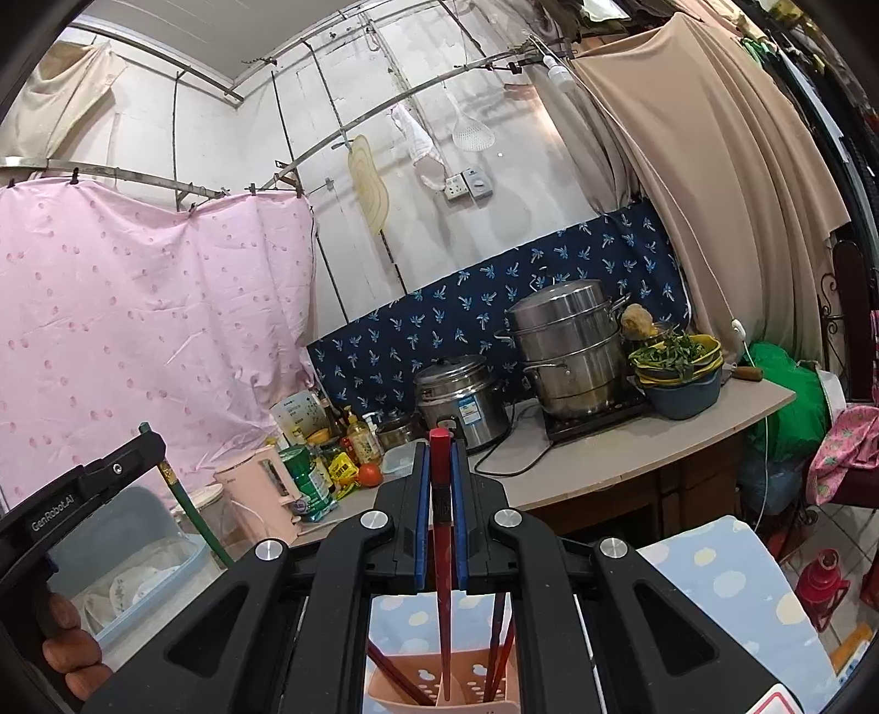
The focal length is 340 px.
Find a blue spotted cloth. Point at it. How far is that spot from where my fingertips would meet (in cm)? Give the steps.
Where the fingertips would meet: pixel (444, 463), depth ≈ 12.9 cm
Blue spotted cloth: pixel (367, 363), depth ≈ 130.9 cm
Forward = object depth − fingertip depth = 130.9 − 12.9 = 118.0 cm
Right of the fingertips ≈ -28.9 cm
Down from the fingertips ≈ -5.9 cm
Distance = √(forward² + right² + down²) = √(118.0² + (-28.9)² + (-5.9)²) = 121.6 cm
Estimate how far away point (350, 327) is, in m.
1.283
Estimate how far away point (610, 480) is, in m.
0.588
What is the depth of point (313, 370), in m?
1.363
